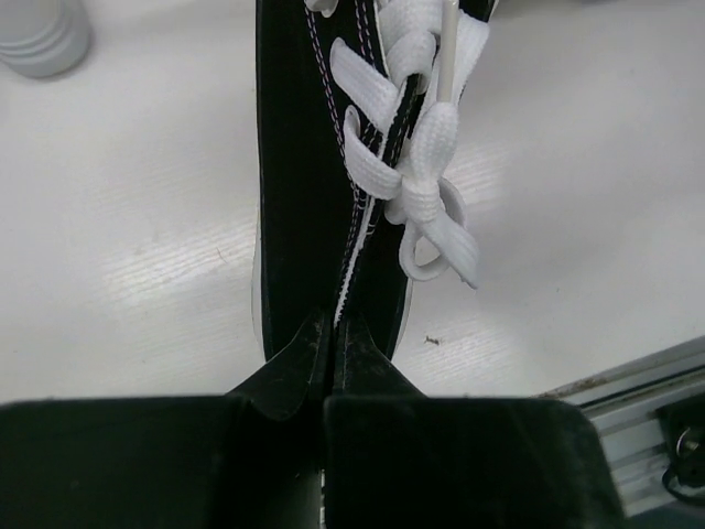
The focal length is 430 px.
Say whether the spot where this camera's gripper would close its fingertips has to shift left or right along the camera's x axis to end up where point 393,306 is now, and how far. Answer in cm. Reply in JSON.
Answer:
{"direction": "right", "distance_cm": 1.9}

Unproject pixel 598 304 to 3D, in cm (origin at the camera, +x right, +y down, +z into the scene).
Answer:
(20.6, 2.9, 36.3)

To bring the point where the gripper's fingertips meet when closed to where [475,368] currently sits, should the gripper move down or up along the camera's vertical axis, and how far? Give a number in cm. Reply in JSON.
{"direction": "down", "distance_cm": 6.4}

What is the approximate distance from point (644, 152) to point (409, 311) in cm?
24.9

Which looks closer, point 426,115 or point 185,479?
point 185,479

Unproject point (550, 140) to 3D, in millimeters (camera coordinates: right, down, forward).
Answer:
(165, -110, 362)

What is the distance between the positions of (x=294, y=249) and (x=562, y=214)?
0.294 m

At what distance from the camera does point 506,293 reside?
1.169 feet

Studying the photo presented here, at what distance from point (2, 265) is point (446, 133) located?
0.364m

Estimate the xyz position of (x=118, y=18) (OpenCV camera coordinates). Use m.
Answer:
(-0.185, -0.197, 0.333)

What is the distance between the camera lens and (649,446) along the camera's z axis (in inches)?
14.25

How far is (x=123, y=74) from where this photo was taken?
0.332 m

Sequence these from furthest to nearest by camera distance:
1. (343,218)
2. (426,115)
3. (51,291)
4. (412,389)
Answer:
(51,291) → (343,218) → (426,115) → (412,389)

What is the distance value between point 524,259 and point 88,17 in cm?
39.6

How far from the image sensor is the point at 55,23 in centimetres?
29.7

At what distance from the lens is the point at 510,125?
1.178 feet

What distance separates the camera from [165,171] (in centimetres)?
33.4

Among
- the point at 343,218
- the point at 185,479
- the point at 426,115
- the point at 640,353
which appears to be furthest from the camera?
the point at 640,353

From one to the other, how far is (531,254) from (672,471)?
8.58 inches

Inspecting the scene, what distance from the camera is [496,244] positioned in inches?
14.02

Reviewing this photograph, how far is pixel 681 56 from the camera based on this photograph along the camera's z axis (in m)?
0.374

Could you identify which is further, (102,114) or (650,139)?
(650,139)

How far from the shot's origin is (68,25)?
30.7 cm

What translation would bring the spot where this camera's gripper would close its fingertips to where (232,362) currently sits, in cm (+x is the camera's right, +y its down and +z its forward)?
(-9.0, 5.5, 18.6)

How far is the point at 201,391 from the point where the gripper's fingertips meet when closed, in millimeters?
230

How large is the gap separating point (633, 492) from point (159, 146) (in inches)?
18.95

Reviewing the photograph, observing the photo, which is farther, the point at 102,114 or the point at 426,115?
the point at 102,114
